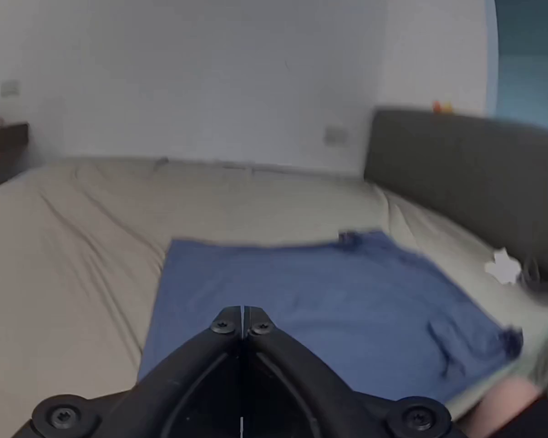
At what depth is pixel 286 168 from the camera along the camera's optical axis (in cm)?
160.3

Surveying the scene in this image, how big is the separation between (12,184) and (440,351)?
149.4cm

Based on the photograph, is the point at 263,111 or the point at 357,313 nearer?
the point at 357,313

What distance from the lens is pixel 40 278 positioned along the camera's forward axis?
0.37 m

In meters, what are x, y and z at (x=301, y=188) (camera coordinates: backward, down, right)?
(-1.239, -0.143, 0.134)

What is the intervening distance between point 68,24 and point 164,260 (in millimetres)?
1589

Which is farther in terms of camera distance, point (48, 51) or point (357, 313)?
point (48, 51)

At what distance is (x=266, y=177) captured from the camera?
1341 mm

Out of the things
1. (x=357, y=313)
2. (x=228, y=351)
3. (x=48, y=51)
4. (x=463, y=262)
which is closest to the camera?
(x=228, y=351)

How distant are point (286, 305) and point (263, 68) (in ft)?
4.38

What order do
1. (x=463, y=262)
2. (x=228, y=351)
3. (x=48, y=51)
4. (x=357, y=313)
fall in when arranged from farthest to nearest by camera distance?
(x=48, y=51)
(x=463, y=262)
(x=357, y=313)
(x=228, y=351)

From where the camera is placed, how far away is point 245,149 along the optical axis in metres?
1.49

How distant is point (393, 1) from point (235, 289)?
6.496ft

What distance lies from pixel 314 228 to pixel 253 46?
3.682 ft

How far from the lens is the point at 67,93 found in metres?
1.06

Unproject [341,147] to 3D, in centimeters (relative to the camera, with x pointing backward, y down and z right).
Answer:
(-163.9, -46.3, 45.1)

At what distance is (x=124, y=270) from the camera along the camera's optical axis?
46.7 cm

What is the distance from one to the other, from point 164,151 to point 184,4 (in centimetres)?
88.9

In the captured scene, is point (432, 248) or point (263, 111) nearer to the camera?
point (432, 248)

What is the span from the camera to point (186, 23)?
1.11 metres

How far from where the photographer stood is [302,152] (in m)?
1.59

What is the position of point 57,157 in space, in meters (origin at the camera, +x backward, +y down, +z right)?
(-1.190, -0.360, -1.336)

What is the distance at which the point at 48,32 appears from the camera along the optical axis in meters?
0.85
